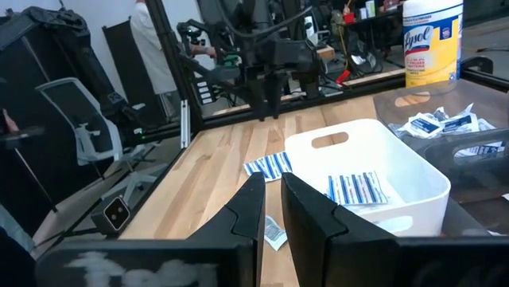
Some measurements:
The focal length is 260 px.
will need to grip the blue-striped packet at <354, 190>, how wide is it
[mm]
My estimate is 67 mm.
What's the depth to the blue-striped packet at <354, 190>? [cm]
That's 34.2 cm.
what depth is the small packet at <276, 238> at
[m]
That's 0.327 m.
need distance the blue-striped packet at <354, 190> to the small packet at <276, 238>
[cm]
roughly 12.1 cm
